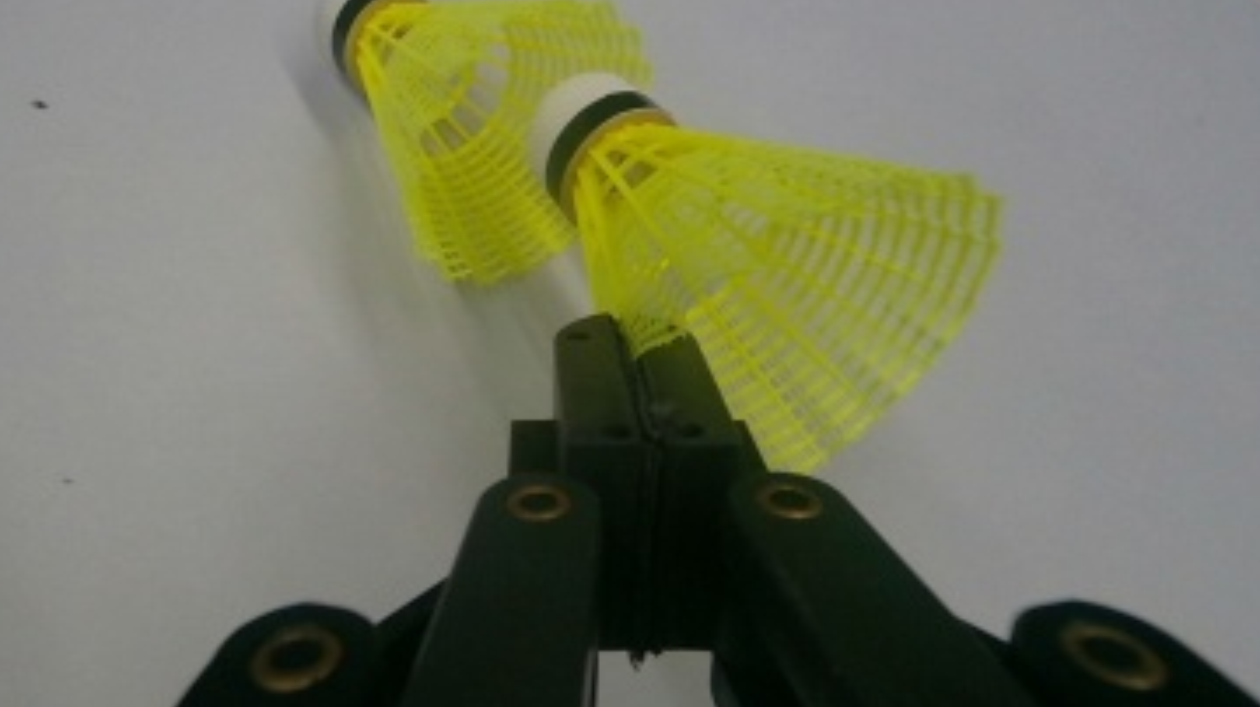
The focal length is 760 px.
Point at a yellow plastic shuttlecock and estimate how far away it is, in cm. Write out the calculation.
Pixel: (418, 61)
Opposite edges: (460, 276), (490, 1)
Size in the image = sqrt((490 - 460)^2 + (276 - 1)^2) = 277 px
True size ≈ 6.1 cm
Depth = focal length * true size / size in the image = 760 * 6.1 / 277 = 16.7 cm
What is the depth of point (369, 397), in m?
0.16
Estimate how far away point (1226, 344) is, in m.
0.21
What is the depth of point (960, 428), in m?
0.18
